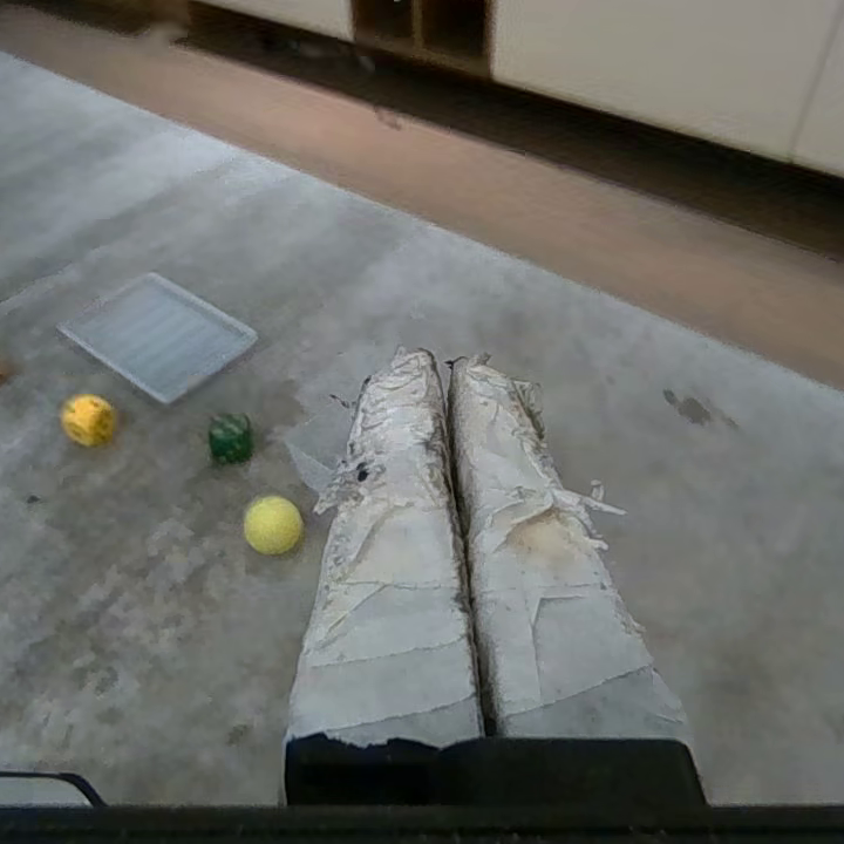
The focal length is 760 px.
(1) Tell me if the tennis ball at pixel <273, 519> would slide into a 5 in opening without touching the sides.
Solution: Yes
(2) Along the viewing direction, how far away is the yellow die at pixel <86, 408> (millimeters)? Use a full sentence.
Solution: The distance from the camera to the yellow die at pixel <86, 408> is 974 mm.
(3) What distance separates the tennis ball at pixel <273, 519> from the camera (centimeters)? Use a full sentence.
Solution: Seen from the camera, the tennis ball at pixel <273, 519> lies at a depth of 83.5 cm.
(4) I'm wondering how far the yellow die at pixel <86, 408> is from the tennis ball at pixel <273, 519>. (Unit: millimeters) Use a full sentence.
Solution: The yellow die at pixel <86, 408> lies at a distance from the tennis ball at pixel <273, 519> of about 320 mm.
